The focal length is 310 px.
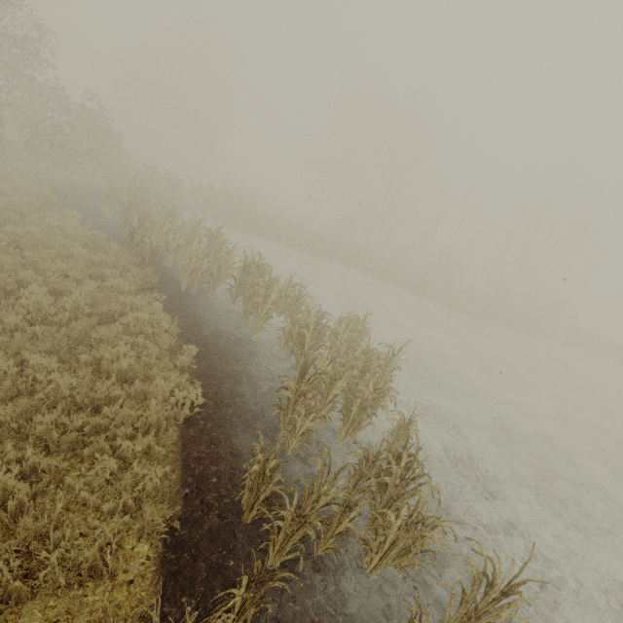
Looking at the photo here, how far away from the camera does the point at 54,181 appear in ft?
51.3

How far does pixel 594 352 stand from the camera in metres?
31.0

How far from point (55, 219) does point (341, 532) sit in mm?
13863

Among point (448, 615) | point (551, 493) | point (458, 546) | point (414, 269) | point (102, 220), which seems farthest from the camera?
point (414, 269)

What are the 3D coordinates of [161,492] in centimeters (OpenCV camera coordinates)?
(-227, 272, 470)

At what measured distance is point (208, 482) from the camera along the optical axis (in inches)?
201

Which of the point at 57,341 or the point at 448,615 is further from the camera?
the point at 57,341

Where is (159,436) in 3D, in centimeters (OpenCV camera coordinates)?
(-269, 221, 551)

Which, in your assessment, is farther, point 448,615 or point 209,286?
point 209,286

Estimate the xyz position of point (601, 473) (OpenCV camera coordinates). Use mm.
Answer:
(9849, 5512, 10594)

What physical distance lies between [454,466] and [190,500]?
6409mm

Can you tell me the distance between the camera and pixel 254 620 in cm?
380

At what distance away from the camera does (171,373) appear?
6.82m

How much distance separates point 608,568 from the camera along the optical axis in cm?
686

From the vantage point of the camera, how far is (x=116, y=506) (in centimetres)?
420

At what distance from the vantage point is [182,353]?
24.9ft

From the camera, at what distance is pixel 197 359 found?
7.80 metres

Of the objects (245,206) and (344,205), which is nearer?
(245,206)

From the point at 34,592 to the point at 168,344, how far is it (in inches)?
191

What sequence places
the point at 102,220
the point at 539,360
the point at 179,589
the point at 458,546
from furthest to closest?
the point at 539,360 → the point at 102,220 → the point at 458,546 → the point at 179,589
